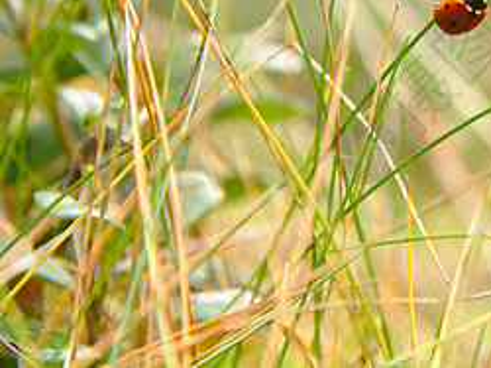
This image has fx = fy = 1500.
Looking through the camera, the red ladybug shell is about 19 cm away.
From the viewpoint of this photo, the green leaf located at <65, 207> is 17 cm away.
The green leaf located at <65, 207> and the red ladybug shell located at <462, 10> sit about 6 cm from each other.
